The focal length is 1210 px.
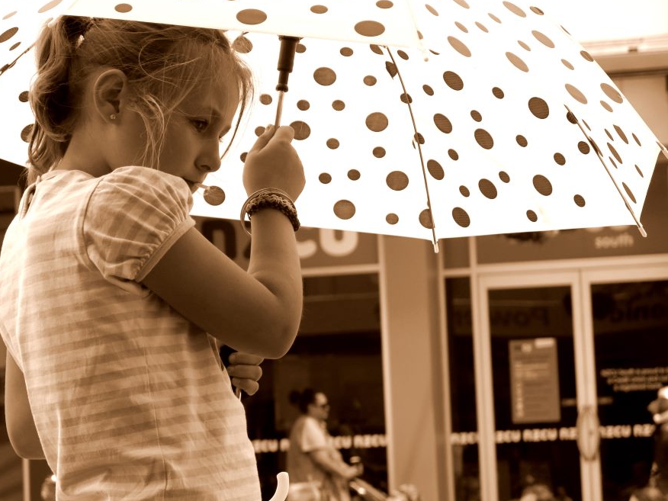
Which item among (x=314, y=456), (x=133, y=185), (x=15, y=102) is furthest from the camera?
(x=314, y=456)

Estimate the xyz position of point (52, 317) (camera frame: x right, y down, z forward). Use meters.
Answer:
(-0.35, 0.08, 1.50)

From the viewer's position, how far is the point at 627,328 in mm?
11539

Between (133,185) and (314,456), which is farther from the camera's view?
(314,456)

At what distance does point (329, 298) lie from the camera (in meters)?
11.6

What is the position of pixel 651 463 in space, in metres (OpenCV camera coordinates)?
(2.93, 1.97, 11.25)

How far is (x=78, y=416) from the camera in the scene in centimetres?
148

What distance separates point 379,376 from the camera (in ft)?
37.8

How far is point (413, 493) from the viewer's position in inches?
358

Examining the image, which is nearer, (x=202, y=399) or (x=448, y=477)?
(x=202, y=399)

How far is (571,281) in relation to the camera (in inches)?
459

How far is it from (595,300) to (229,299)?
10.4 m

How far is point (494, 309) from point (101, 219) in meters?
10.5

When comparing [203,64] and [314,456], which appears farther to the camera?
[314,456]

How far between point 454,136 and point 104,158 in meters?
1.33

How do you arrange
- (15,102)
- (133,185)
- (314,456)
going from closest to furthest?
1. (133,185)
2. (15,102)
3. (314,456)

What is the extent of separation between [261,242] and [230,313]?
0.16 m

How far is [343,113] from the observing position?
288 cm

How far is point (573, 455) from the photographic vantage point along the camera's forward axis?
11460mm

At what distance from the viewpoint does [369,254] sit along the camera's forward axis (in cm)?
1166

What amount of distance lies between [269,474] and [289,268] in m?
10.0

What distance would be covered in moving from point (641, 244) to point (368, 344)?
2.78 meters

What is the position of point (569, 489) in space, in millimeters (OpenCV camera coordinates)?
(2210, 2242, 11440)
